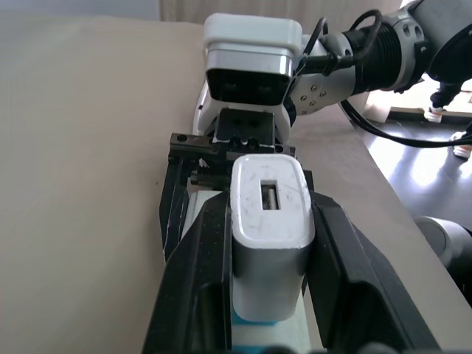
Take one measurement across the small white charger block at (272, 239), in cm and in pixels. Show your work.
Physical size ≈ 5.7 cm
Edge pixels: (270, 154), (275, 321)
Size in pixels = √((275 - 270)² + (321 - 154)²) = 167 px
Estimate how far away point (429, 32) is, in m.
0.24
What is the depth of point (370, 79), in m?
0.26
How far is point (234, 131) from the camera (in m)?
0.17
